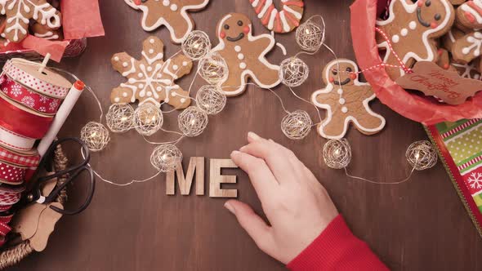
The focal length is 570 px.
What is the true length of the red and white patterned ribbon @ (34, 82), not its size in pixels?
A: 5.4 cm
B: 3.7 cm
C: 2.6 cm
D: 7.9 cm
D
Would you say the black handled scissors is wider than 5.1 cm?
A: No
B: Yes
B
The snowflake shaped cookie @ (151, 77) less wide than 5 cm?
A: Yes
B: No
B
i need the depth for the red and white patterned ribbon @ (34, 82)
A: 66.1 cm
B: 40.6 cm
A
Which object, the gingerbread man cookie @ (244, 55) or the spool of ribbon @ (37, 78), has the longer longest side?
A: the spool of ribbon
B: the gingerbread man cookie
B
